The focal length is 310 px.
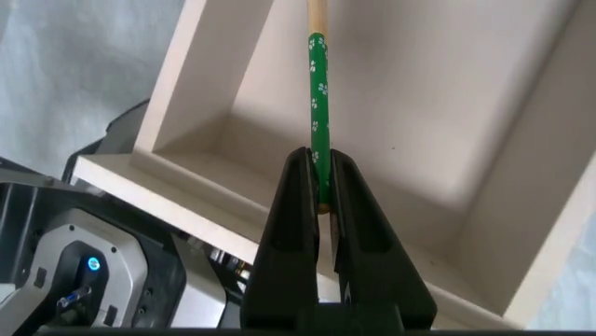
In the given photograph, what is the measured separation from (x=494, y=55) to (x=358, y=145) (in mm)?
185

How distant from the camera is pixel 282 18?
39.8cm

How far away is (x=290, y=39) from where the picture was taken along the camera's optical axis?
398 millimetres

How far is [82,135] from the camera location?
0.857 metres

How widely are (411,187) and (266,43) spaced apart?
0.267 meters

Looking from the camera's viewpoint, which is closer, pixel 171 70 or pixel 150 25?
pixel 171 70

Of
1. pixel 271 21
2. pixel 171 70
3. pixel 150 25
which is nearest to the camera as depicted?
pixel 171 70

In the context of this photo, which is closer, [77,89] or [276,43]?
[276,43]

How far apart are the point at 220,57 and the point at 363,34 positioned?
17.9 centimetres

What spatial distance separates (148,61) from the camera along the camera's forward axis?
799 mm

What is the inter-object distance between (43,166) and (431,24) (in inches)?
42.37

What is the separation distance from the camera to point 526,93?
1.086ft

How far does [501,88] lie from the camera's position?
1.150 feet

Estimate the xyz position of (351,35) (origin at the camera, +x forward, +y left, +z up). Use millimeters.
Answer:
(382, -70, 166)

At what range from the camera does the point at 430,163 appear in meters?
0.381

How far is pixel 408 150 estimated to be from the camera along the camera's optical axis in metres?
0.385

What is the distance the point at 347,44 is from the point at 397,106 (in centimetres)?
10.1

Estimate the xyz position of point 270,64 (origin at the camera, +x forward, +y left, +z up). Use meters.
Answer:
(0.408, 0.034, 0.136)

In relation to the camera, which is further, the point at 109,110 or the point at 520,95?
the point at 109,110

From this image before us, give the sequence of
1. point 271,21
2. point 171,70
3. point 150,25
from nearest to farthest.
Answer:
point 171,70, point 271,21, point 150,25

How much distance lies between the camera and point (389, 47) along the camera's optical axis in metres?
0.374

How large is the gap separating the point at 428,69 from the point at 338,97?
11.3 centimetres

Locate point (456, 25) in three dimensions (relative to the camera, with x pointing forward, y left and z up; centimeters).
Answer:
(35.4, -18.8, 16.5)
